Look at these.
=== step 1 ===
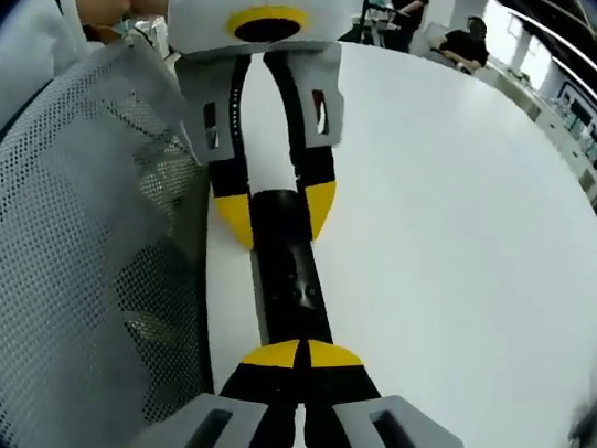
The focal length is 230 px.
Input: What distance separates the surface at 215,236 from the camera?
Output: 18.3 cm.
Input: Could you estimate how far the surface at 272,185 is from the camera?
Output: Its depth is about 21.3 cm.
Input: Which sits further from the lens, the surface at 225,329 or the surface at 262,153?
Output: Farther: the surface at 262,153
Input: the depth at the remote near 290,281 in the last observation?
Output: The depth is 15.3 cm.
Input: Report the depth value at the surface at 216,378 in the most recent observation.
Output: I'd say 12.4 cm.
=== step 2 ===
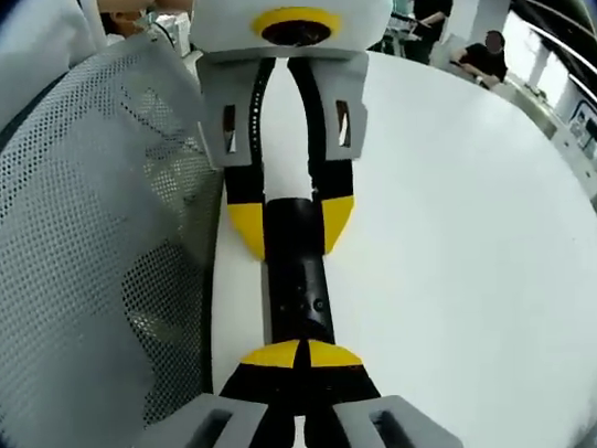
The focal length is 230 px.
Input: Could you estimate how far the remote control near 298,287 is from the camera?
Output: Around 15.2 cm.
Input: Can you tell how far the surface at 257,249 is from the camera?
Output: I'd estimate 16.6 cm.
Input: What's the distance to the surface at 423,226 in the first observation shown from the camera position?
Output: 19.7 cm or so.
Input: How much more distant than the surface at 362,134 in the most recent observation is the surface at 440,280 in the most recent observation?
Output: 3.7 cm, approximately.
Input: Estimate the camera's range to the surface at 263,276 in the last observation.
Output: 16.8 cm or so.
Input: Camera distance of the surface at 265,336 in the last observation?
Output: It's about 14.2 cm away.
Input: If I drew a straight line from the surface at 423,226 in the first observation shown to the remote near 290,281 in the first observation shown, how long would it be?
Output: Around 13.6 cm.
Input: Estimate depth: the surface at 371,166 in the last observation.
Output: Depth: 23.8 cm.
